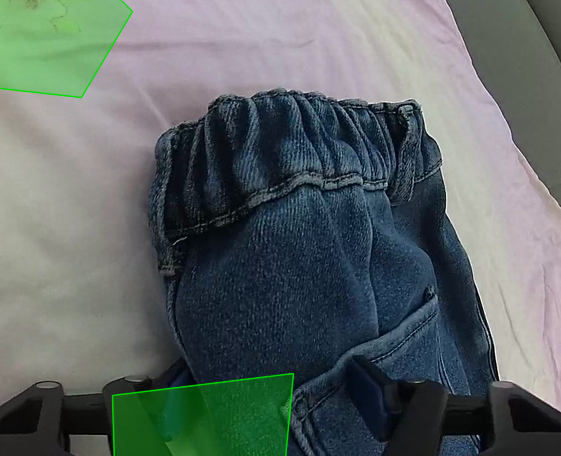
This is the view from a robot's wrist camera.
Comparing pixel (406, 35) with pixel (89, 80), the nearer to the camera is pixel (89, 80).
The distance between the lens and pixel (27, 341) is 9.6 cm.
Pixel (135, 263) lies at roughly 13.0 cm from the camera.
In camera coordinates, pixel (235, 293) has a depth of 11.7 cm.
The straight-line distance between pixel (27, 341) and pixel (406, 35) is 51.8 cm.
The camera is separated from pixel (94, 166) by 12.9 cm.
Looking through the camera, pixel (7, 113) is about 10.9 cm away.
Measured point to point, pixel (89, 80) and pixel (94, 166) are 3.7 cm apart.
